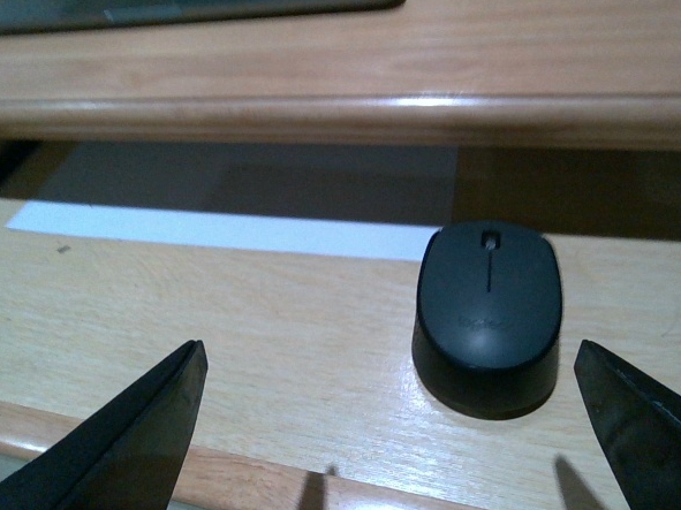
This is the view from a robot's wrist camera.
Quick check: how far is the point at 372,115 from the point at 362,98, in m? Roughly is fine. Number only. 0.01
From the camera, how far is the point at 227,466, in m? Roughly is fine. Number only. 0.17
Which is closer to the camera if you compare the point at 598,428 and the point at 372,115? point at 598,428
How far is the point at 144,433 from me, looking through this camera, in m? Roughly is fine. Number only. 0.08
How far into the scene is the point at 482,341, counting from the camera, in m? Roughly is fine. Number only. 0.17
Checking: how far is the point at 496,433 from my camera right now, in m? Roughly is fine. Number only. 0.17
